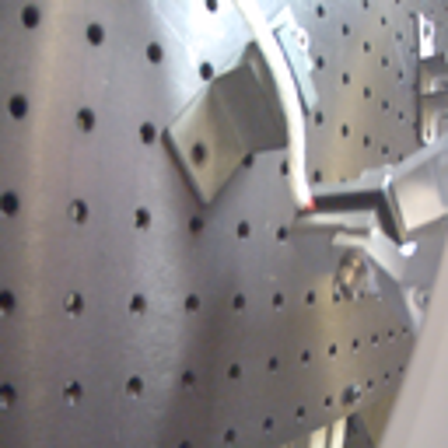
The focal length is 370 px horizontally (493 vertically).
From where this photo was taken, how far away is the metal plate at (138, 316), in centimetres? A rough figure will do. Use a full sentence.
The scene depth at the metal plate at (138, 316) is 14 cm.
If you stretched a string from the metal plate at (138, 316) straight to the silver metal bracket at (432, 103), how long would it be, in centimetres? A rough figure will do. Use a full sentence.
The segment joining the metal plate at (138, 316) and the silver metal bracket at (432, 103) has a length of 28 cm.
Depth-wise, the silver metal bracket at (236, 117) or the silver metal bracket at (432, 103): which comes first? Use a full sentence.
Measured from the camera, the closer of the silver metal bracket at (236, 117) and the silver metal bracket at (432, 103) is the silver metal bracket at (236, 117).
